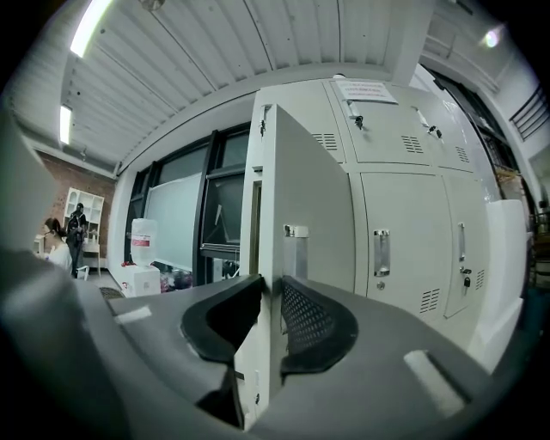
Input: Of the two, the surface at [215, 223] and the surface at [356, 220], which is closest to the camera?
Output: That's the surface at [356, 220].
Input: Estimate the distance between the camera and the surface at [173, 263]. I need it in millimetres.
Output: Looks like 1415 mm.
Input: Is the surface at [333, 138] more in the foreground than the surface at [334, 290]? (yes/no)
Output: no
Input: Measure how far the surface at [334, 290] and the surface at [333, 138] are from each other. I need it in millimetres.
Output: It's about 387 mm.
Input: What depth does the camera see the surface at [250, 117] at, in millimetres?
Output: Its depth is about 1338 mm.
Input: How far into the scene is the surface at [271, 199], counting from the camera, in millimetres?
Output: Maybe 116 mm.
